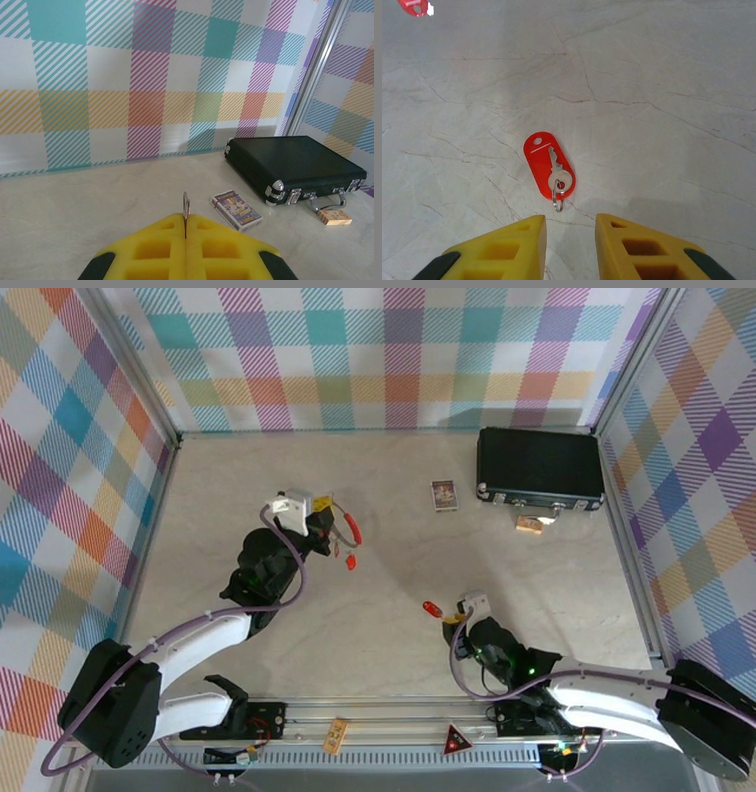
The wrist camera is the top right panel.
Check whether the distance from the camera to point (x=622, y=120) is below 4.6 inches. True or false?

False

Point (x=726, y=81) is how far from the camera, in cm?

15.0 centimeters

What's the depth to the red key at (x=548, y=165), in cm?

14.0 centimeters

